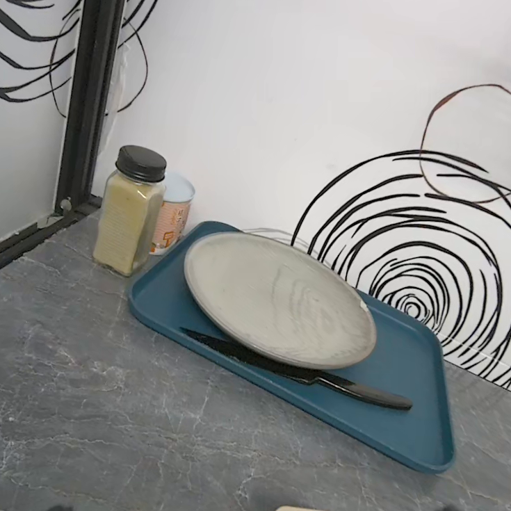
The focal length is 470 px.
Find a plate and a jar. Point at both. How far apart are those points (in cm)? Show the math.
Plate: pixel (284, 306), depth: about 47.4 cm
Jar: pixel (131, 198), depth: about 40.4 cm
Gap across the image: about 16.6 cm
Depth gap = 47.4 - 40.4 = 7.0 cm
Distance = sqrt(gap across the image^2 + depth gap^2) = sqrt(16.6^2 + 7.0^2) = 18.0 cm
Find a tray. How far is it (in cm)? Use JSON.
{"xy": [405, 363], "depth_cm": 48.0}
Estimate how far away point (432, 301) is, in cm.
55.8
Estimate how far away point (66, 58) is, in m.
0.488
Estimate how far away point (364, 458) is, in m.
0.363
